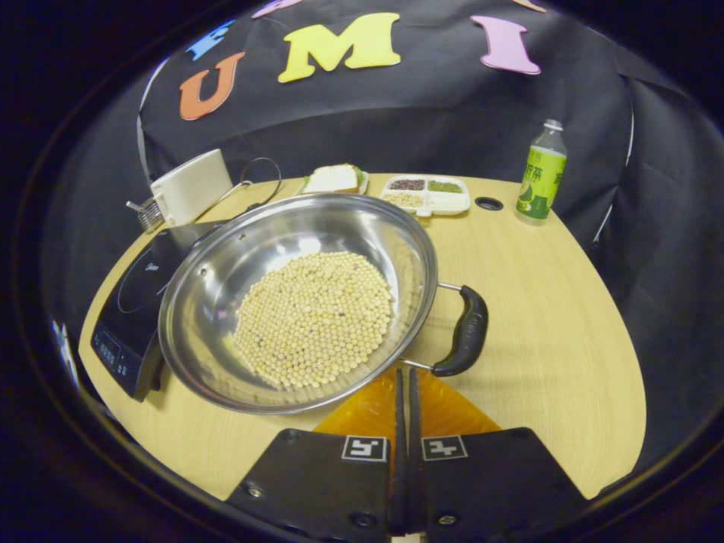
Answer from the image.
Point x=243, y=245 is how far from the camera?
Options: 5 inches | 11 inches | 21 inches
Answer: 11 inches
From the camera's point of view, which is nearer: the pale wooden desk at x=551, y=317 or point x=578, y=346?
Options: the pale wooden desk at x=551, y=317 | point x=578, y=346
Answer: point x=578, y=346
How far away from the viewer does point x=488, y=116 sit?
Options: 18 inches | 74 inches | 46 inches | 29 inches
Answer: 18 inches
